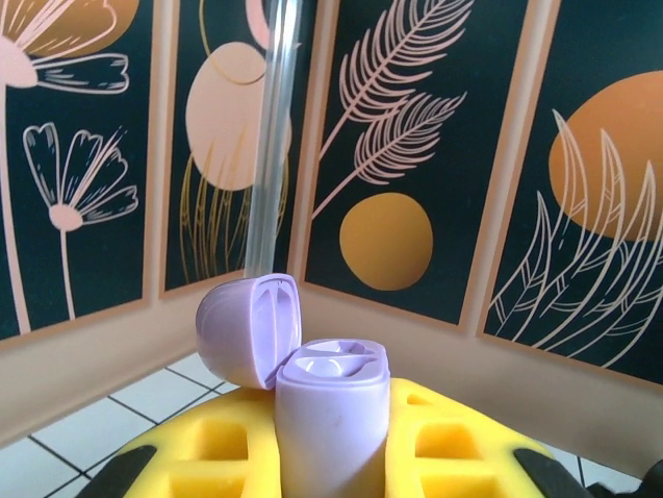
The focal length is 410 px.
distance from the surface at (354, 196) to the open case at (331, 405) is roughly 71.0 cm
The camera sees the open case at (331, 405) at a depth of 6.4 cm.
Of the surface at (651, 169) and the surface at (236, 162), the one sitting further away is the surface at (236, 162).
